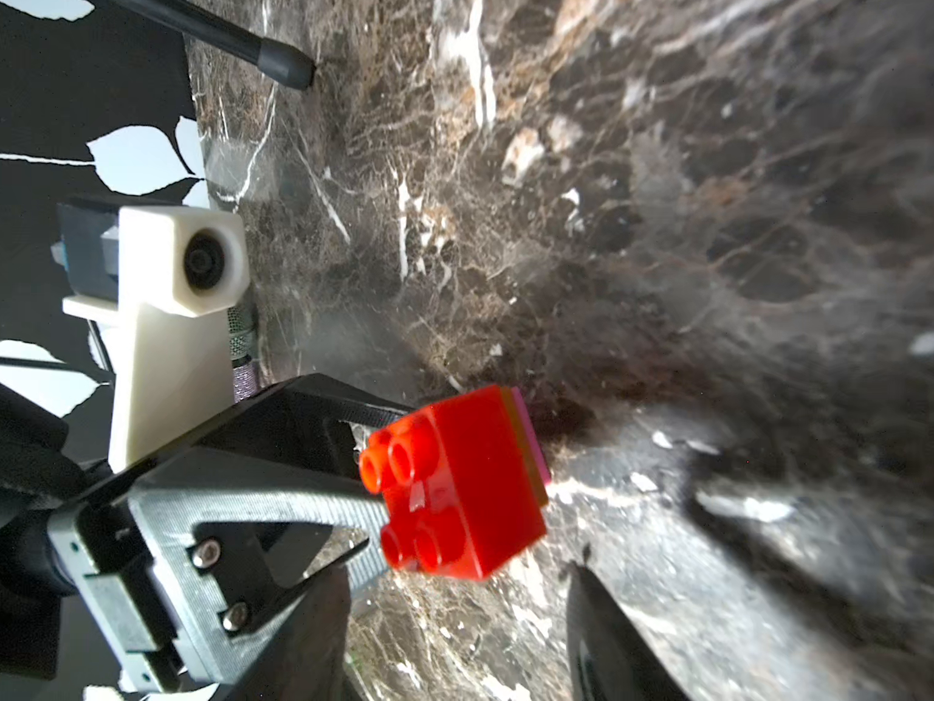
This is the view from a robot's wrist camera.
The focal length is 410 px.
Tell me the up/down offset of the red brick relative to the end effector's line of sight in the wrist image.
up: 1.9 centimeters
